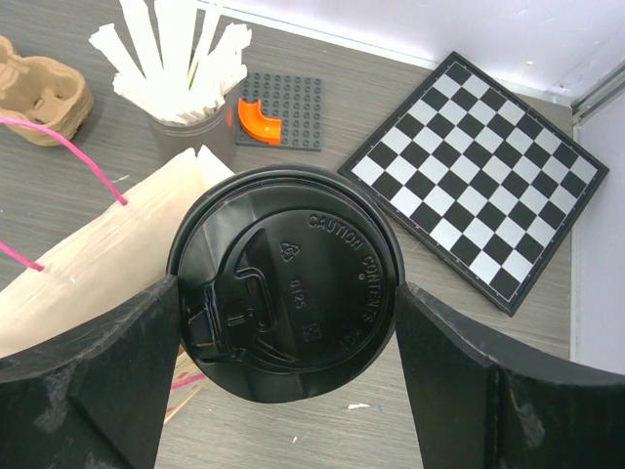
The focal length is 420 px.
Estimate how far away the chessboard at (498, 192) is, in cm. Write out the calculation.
Real size ≈ 31.2 cm
Opposite edges: (398, 108), (559, 242)
Size in the image = sqrt((559 - 398)^2 + (242 - 108)^2) = 209 px
Distance = focal length * real size / size in the image = 420 * 31.2 / 209 = 62.7 cm
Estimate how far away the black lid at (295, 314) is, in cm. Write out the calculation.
Real size ≈ 8.1 cm
Opposite edges: (265, 169), (312, 395)
Size in the image = sqrt((312 - 265)^2 + (395 - 169)^2) = 231 px
Distance = focal length * real size / size in the image = 420 * 8.1 / 231 = 14.7 cm
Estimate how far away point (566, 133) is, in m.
0.721
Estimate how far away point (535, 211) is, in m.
0.630
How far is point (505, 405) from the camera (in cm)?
7.2
